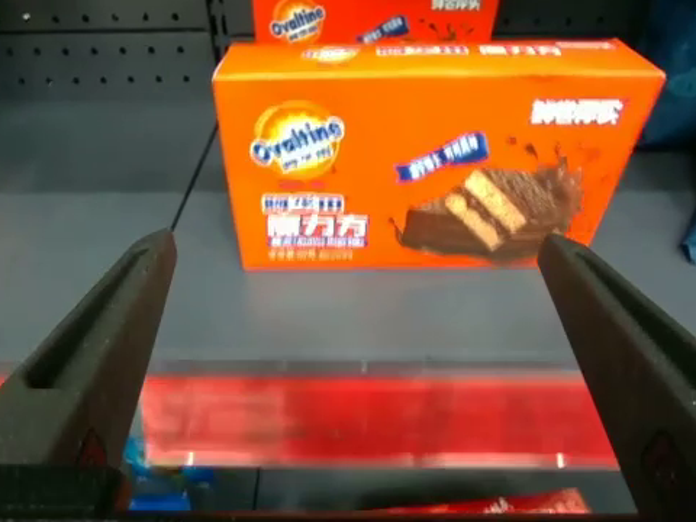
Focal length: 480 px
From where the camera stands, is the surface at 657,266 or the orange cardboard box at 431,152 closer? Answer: The orange cardboard box at 431,152.
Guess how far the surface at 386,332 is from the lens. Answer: ~22.6 cm.
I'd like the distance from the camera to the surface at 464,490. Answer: ~58.6 cm.
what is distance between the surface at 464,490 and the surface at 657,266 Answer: ~42.5 cm.
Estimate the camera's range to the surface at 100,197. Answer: ~30.6 cm.
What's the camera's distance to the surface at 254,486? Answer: ~59.4 cm.
